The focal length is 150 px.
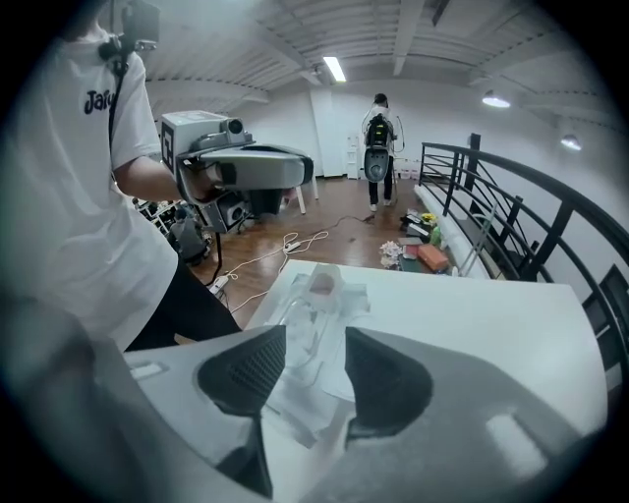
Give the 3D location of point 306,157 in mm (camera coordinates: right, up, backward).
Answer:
(-8, 75, -105)

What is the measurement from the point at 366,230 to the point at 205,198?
6.149 feet

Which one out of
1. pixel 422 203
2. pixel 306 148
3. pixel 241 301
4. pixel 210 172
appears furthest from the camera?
pixel 306 148

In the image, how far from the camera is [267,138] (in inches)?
148.62

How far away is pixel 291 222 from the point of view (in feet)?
7.368

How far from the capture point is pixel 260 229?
2.204m

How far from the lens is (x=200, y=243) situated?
1.797 metres

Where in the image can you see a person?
(378, 122)

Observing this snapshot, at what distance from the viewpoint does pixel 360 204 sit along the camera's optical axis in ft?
8.014

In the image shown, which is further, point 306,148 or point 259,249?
point 306,148

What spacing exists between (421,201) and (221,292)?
10.774 ft

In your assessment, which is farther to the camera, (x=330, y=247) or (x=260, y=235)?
(x=260, y=235)

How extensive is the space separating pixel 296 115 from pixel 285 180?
4929 millimetres

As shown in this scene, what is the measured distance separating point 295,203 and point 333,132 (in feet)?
8.049

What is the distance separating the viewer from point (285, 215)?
8.116 ft

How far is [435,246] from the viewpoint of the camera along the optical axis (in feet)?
4.489

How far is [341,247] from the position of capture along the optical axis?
164.8cm

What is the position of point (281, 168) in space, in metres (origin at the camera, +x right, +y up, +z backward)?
(-0.026, 0.062, -0.099)
